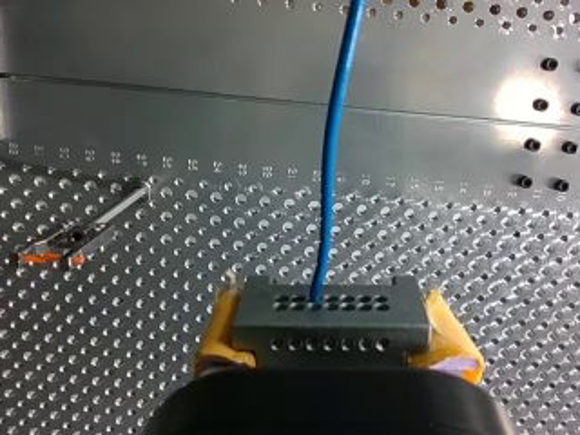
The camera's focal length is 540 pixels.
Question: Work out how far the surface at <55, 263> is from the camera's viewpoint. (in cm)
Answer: Around 47 centimeters.

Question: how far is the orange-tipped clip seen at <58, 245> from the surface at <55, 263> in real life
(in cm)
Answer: Roughly 17 centimeters.

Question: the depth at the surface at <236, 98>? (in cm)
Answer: It's about 43 centimeters away.

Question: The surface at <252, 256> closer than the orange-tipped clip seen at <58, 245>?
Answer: no

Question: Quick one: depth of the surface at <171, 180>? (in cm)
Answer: Looks like 45 centimeters.

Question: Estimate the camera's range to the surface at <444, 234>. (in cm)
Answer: Looks like 45 centimeters.

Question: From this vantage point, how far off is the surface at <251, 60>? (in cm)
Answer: Its depth is about 42 centimeters.

